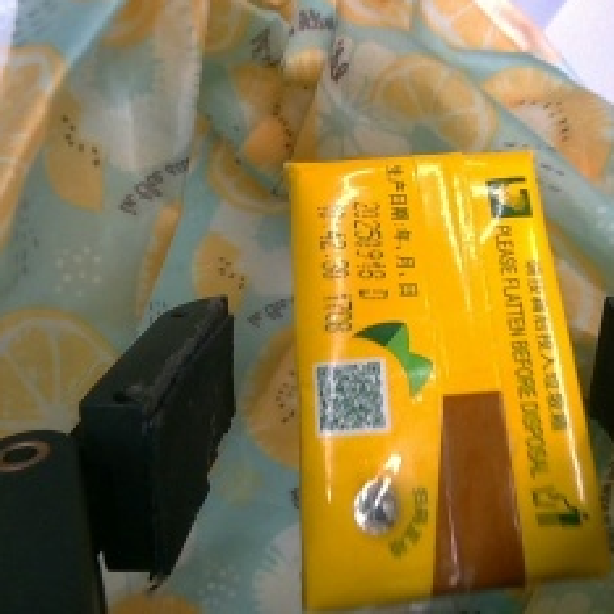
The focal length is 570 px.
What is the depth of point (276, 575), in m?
0.167
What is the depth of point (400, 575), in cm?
7.1
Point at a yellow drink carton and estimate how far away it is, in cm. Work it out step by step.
Location: (439, 379)
Endpoints: (297, 387), (575, 373)
Apparent span = sqrt((575 - 297)^2 + (387 - 373)^2) = 278 px
Real span: about 3.9 cm
Depth = focal length * real span / apparent span = 570 * 3.9 / 278 = 8.0 cm
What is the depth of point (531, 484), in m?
0.075
